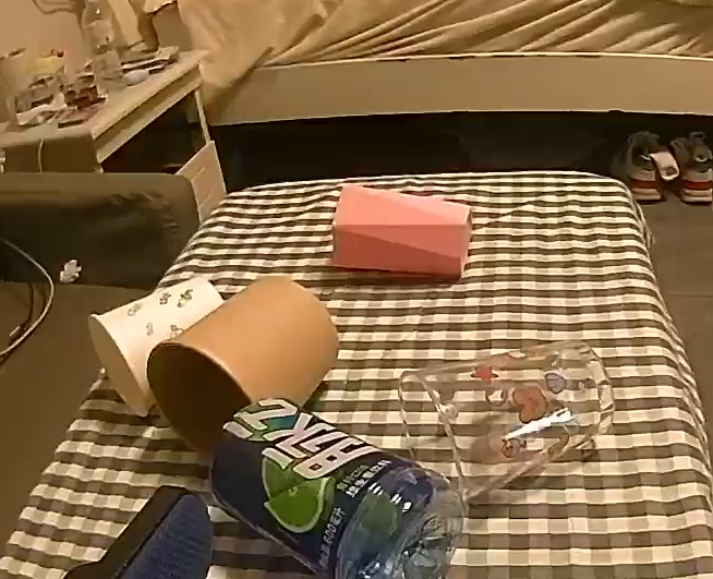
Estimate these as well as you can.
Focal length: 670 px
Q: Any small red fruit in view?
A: no
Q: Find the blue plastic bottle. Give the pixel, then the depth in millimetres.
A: column 337, row 513, 264 mm
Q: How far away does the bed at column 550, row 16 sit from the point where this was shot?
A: about 1343 mm
